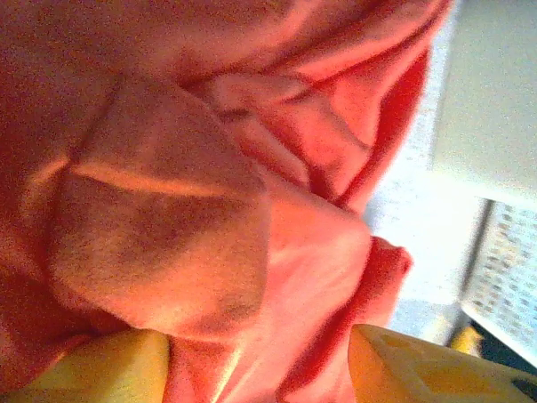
Operator: Along the tool's pointing axis, how far past the tip is the orange cloth at (178, 159) (centimeters)?
Robot: 0.7 centimetres
Operator: by how far is the orange cloth at (178, 159) above or below the gripper axis in the wrist cam image
Answer in centimeters.
Robot: 4.8 centimetres up
Operator: Is it a move to the right to line the TCP up with the orange cloth at (178, 159)? Yes or no?
Robot: no
